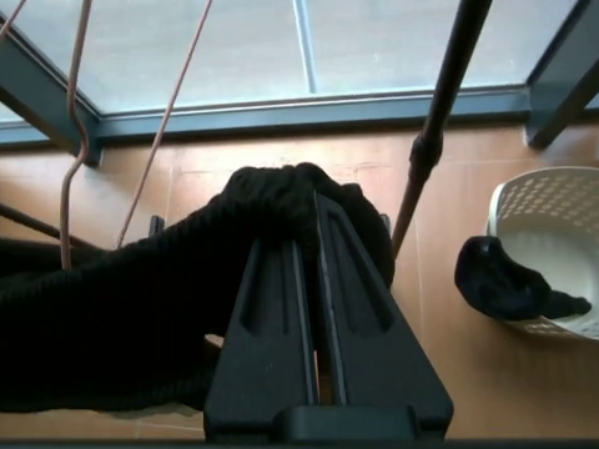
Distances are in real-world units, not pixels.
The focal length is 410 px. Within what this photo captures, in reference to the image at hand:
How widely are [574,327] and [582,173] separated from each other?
399mm

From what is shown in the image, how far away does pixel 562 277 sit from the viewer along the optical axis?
1142 millimetres

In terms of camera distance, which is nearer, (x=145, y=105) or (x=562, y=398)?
(x=562, y=398)

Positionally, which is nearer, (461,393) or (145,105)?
(461,393)

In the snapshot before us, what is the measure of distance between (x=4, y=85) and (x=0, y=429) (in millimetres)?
1104

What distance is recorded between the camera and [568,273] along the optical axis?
3.748ft

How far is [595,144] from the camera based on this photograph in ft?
4.282

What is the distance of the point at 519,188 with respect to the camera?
3.242 feet

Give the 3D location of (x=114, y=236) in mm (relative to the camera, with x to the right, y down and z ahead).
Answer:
(-686, 44, 1445)

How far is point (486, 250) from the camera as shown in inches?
33.51

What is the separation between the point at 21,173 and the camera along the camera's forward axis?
1.641 meters

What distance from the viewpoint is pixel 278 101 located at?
1447 mm

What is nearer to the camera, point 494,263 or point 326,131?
point 494,263

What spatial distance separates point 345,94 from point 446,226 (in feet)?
1.858

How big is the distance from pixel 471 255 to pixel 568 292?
453 millimetres

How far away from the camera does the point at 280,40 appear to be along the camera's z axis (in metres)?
1.224

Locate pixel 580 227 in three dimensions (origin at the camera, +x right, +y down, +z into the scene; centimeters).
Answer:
(74.9, 0.8, 112.3)

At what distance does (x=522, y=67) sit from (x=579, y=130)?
27.6 cm

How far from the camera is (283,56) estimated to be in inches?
50.86

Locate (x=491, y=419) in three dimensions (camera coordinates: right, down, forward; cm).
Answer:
(49.7, 50.9, 107.9)

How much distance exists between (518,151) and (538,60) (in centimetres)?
27.0
